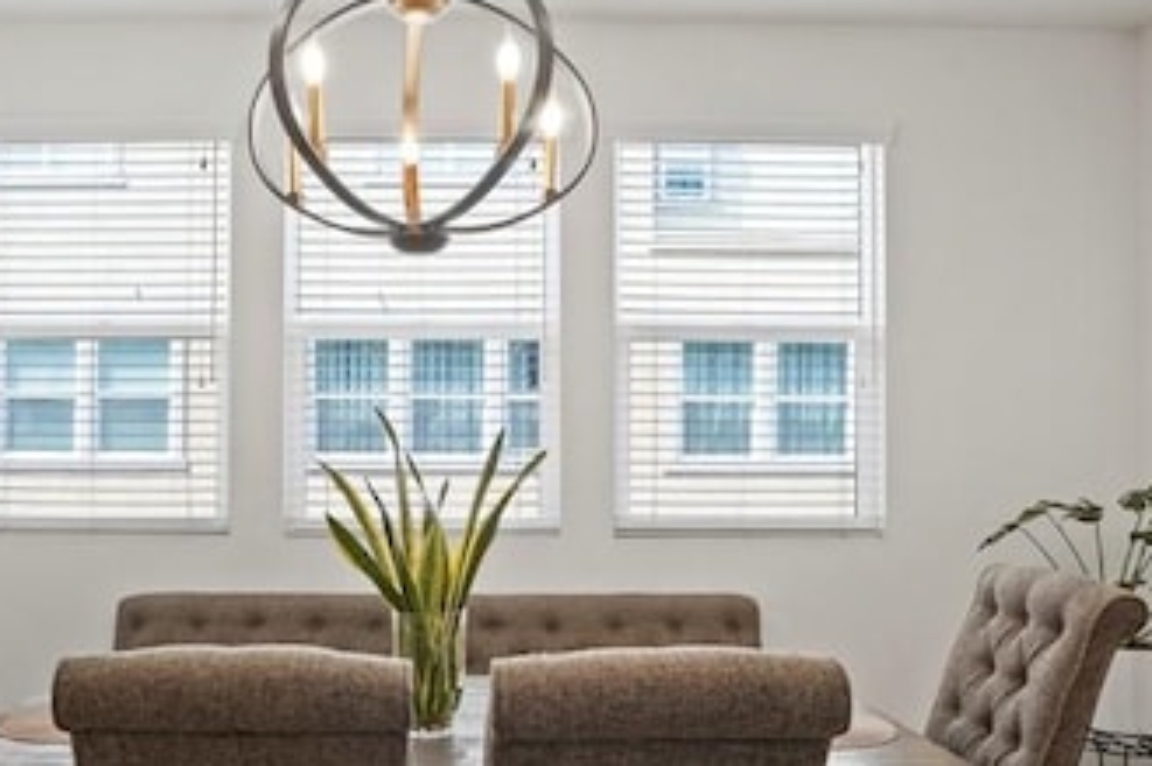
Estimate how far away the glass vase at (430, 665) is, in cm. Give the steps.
Edges: (431, 615), (430, 734)
Real span ≈ 24.0 cm
Apparent span = sqrt((431 - 430)^2 + (734 - 615)^2) = 119 px
Focal length ≈ 1210 px
Depth = focal length * real span / apparent span = 1210 * 24.0 / 119 = 244.0 cm
